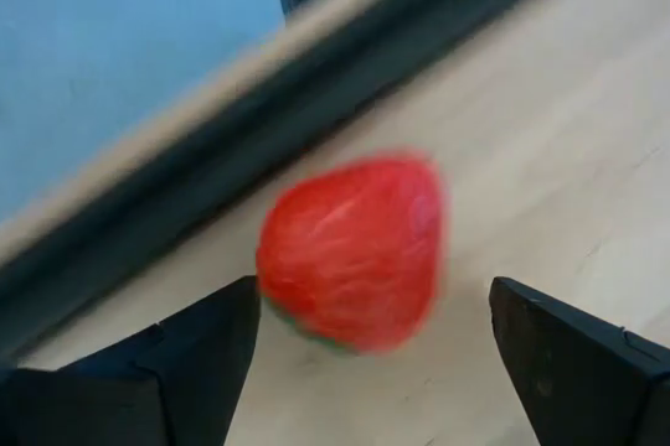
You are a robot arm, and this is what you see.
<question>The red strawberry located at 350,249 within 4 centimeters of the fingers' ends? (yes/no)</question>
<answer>Yes.</answer>
